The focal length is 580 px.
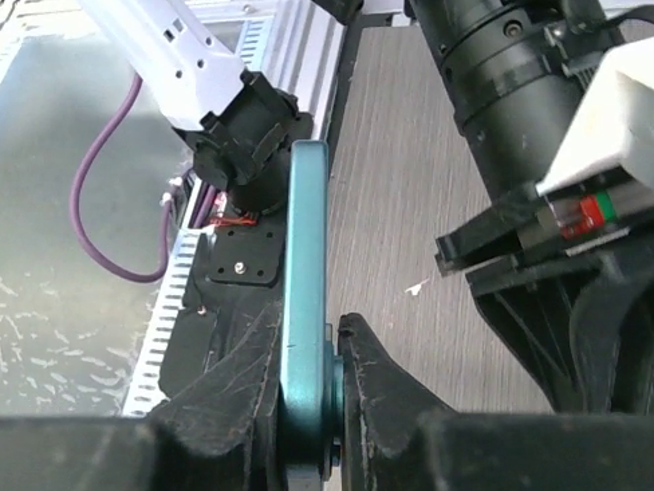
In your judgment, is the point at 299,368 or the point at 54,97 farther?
the point at 54,97

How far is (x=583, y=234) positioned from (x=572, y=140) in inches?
1.03

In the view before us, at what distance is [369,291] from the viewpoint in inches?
20.28

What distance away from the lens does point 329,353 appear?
10.3 centimetres

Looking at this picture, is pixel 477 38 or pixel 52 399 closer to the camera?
pixel 477 38

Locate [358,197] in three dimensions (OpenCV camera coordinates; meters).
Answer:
(0.031, -0.046, 0.566)

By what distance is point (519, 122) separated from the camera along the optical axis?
18.9cm

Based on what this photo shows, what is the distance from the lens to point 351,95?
24.91 inches

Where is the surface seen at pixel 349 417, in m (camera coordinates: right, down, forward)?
(0.003, 0.025, 0.083)

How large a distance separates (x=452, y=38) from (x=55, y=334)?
503mm

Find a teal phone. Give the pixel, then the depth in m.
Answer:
(304, 242), 0.107 m

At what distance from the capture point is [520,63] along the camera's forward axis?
0.616 ft

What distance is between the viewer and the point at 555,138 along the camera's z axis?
183 millimetres

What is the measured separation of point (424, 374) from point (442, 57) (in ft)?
1.032

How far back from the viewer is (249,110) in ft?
1.504

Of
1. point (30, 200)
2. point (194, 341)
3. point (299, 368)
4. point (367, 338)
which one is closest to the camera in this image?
point (299, 368)

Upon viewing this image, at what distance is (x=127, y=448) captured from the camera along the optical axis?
3.5 centimetres

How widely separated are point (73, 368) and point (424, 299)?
0.333 meters
